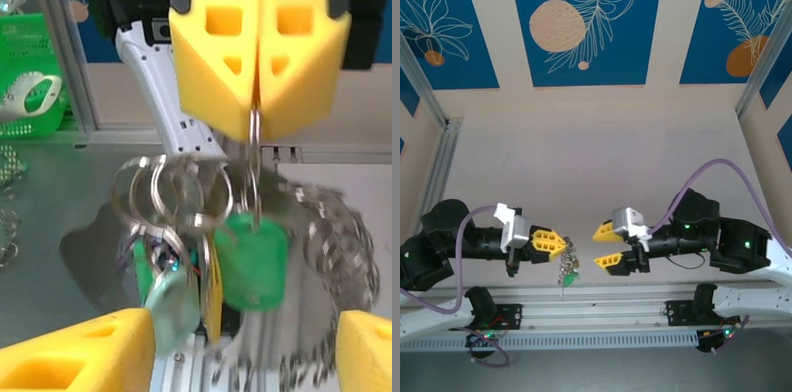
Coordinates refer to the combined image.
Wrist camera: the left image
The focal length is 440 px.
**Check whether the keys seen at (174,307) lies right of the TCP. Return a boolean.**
False

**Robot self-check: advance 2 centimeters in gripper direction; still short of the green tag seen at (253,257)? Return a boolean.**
True

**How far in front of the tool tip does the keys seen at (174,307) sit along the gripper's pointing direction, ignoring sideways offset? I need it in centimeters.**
2.8 centimeters.

